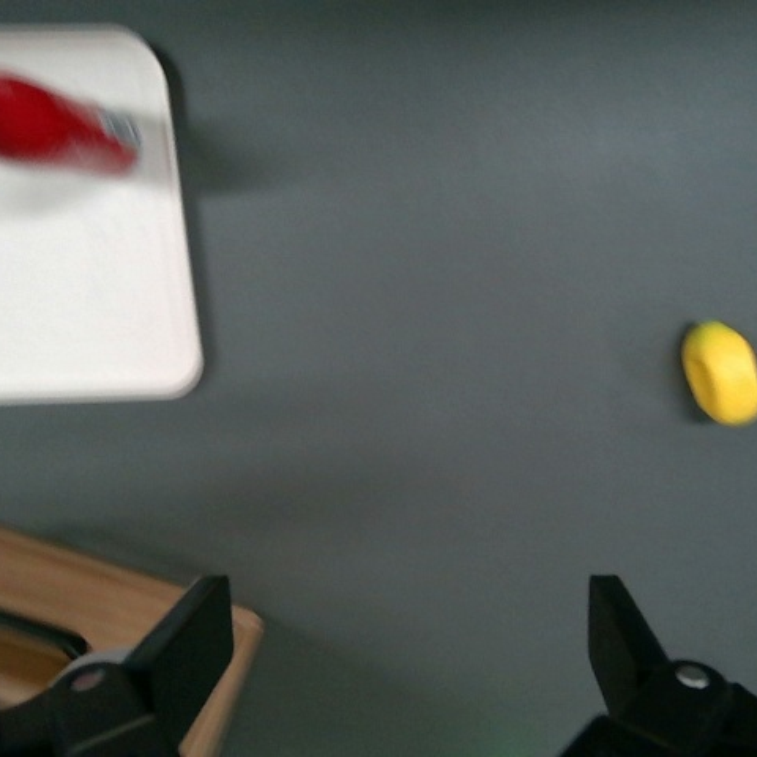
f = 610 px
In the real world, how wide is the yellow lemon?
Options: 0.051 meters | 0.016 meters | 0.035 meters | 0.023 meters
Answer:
0.051 meters
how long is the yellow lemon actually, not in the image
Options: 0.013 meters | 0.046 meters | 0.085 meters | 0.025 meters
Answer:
0.085 meters
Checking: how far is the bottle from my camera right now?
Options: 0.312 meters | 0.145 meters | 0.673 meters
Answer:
0.312 meters
